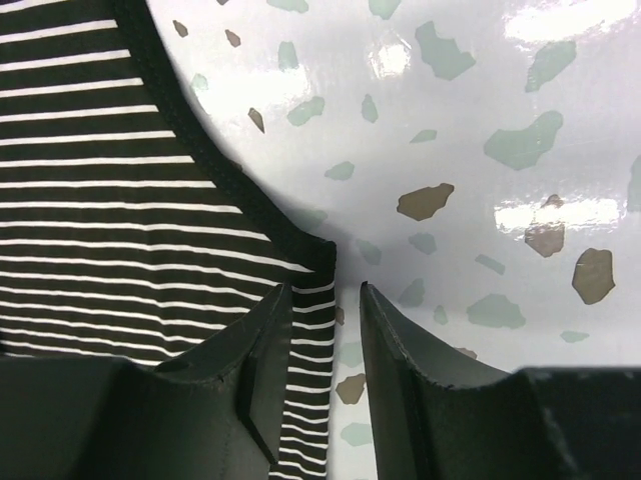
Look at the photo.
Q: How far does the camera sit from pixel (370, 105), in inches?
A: 5.0 in.
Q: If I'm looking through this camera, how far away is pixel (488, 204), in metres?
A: 0.129 m.
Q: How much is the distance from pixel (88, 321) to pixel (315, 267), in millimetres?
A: 131 mm.
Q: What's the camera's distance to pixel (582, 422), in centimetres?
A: 3.0 cm.
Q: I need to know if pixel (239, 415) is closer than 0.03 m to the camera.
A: No.
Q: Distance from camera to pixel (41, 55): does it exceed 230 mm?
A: No.
